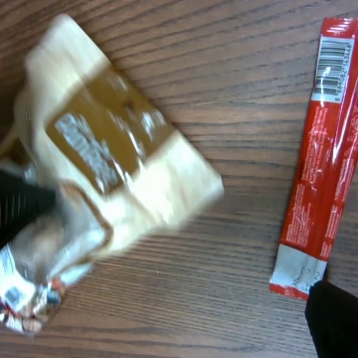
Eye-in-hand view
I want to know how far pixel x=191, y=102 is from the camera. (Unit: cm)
About 20.7 centimeters.
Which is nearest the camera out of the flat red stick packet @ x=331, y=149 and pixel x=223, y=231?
The flat red stick packet @ x=331, y=149.
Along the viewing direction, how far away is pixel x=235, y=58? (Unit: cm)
About 19.3 centimeters.
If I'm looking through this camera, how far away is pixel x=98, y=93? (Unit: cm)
About 21.8 centimeters.
